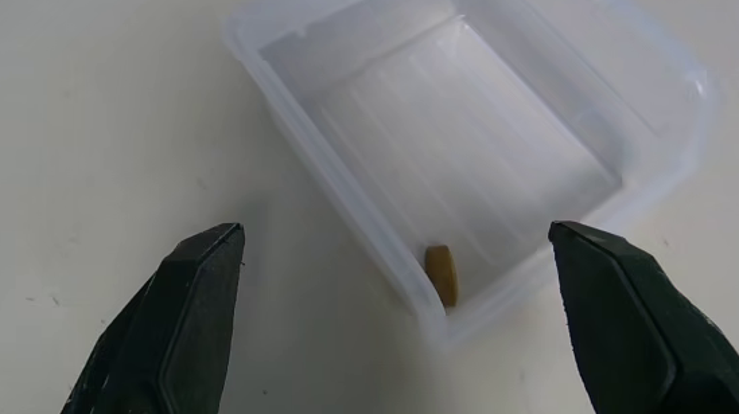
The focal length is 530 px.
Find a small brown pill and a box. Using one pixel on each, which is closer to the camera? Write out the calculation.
Small brown pill: pixel (442, 272), depth ≈ 16.8 cm
Box: pixel (473, 117), depth ≈ 19.5 cm
Depths: 16.8 < 19.5
Answer: small brown pill
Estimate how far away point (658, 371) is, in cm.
8.0
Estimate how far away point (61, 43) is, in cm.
20.8
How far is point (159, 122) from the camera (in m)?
0.193
